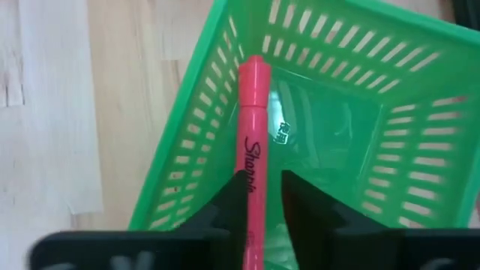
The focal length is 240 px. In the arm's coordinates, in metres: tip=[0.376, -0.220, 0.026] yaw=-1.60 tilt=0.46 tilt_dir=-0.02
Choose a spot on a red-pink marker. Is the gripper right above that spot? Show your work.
Red-pink marker: at (252, 142)
Where the gripper would land: (263, 177)
Offset right in the image ≈ -0.005 m
Offset up in the image ≈ 0.015 m
Image right, in the arm's axes = (cos(yaw), sin(yaw)) = (cos(-1.60), sin(-1.60)) = (-0.029, -1.000)
Image up, in the arm's axes = (-sin(yaw), cos(yaw)) = (1.000, -0.029)
Move = offset right * image right + offset up * image up = -0.005 * (-0.029, -1.000) + 0.015 * (1.000, -0.029) = (0.015, 0.005) m
New position = tip + move = (0.376, -0.220) + (0.015, 0.005) = (0.391, -0.215) m
Distance to move = sqrt(0.015^2 + 0.005^2) = 0.016 m
Lined up (within 0.02 m)? 0.016 < 0.02, so yes
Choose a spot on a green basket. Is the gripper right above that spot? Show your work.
Green basket: at (329, 128)
Where the gripper would land: (263, 177)
Offset right in the image ≈ 0.042 m
Offset up in the image ≈ 0.027 m
Image right, in the arm's axes = (cos(yaw), sin(yaw)) = (cos(-1.60), sin(-1.60)) = (-0.029, -1.000)
Image up, in the arm's axes = (-sin(yaw), cos(yaw)) = (1.000, -0.029)
Move = offset right * image right + offset up * image up = 0.042 * (-0.029, -1.000) + 0.027 * (1.000, -0.029) = (0.026, -0.043) m
New position = tip + move = (0.376, -0.220) + (0.026, -0.043) = (0.402, -0.263) m
Distance to move = sqrt(0.026^2 + (-0.043)^2) = 0.050 m
Lined up (within 0.02 m)? 0.050 >= 0.02, so no
